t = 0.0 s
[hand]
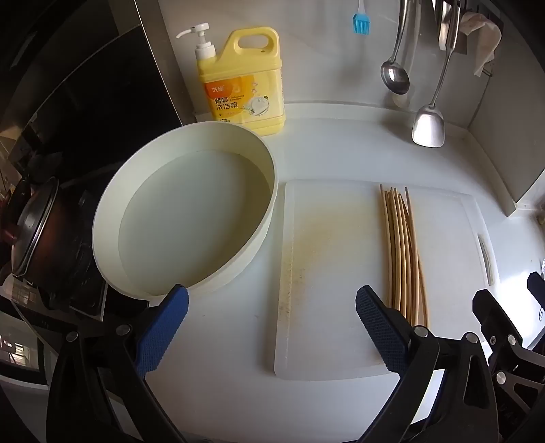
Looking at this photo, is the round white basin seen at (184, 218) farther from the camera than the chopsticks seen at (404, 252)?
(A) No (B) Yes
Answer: B
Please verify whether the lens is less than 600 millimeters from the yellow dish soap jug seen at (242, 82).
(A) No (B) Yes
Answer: B
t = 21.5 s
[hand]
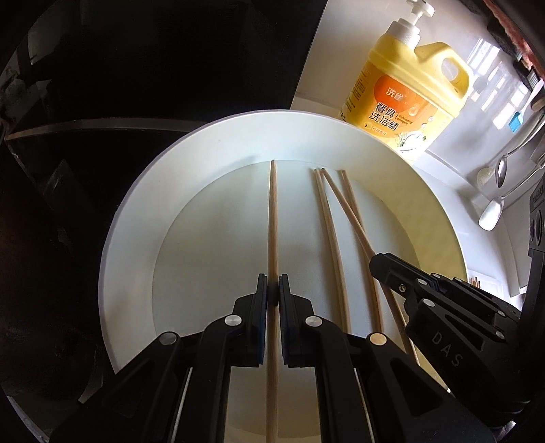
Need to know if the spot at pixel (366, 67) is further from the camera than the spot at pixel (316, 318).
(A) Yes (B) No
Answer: A
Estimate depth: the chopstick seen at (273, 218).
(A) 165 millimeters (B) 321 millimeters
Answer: A
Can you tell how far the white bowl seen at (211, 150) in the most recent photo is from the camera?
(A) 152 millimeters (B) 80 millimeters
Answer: A
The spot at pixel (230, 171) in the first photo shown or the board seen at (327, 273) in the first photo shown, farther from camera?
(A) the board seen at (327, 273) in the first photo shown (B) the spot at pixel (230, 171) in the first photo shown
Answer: B
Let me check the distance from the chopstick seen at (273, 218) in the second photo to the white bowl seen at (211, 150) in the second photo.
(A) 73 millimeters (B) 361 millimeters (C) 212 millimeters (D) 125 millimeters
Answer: A
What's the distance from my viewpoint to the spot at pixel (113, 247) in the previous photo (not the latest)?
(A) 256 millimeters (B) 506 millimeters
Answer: A
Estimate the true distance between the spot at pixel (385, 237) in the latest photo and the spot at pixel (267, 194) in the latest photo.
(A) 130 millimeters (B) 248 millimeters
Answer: A
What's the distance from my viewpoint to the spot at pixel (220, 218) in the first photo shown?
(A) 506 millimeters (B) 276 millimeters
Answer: B
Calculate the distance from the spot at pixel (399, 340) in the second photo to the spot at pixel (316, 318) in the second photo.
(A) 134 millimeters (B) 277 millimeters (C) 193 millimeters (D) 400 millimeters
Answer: A
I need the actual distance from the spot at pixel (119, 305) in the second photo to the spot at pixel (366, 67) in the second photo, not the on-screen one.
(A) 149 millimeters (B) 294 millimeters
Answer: B
